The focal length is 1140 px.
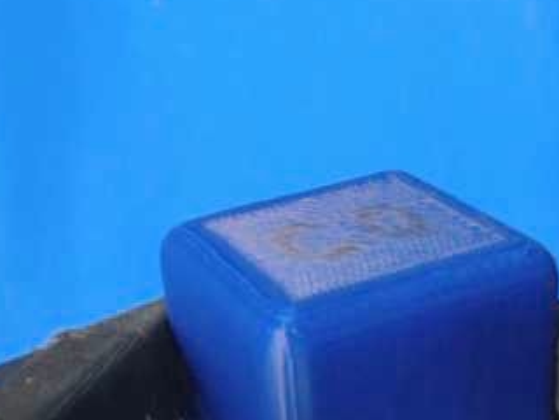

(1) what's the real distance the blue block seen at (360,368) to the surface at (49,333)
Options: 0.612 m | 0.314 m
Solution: 0.314 m
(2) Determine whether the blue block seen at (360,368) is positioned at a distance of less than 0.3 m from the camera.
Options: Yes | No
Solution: Yes
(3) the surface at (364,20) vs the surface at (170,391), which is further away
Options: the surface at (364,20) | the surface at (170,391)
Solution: the surface at (364,20)
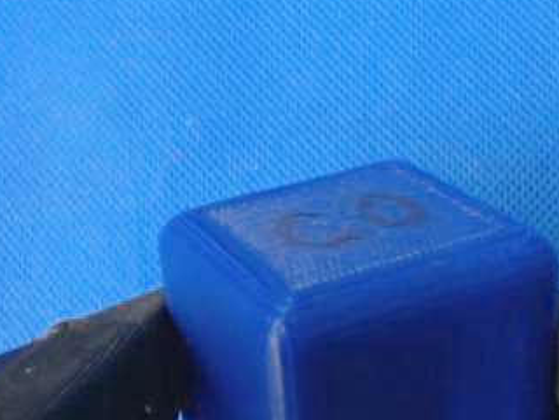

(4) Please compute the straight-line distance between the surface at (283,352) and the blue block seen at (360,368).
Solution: 0.009 m
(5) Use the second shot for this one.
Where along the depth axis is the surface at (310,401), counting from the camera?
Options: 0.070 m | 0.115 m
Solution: 0.115 m
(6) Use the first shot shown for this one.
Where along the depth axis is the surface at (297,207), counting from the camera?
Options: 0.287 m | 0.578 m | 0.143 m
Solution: 0.143 m
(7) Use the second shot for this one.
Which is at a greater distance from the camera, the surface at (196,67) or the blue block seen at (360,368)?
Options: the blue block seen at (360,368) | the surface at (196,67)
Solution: the surface at (196,67)
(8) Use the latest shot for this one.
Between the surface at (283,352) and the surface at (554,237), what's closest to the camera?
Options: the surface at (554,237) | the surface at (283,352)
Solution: the surface at (283,352)
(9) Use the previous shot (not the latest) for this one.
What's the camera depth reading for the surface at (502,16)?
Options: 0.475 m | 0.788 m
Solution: 0.475 m
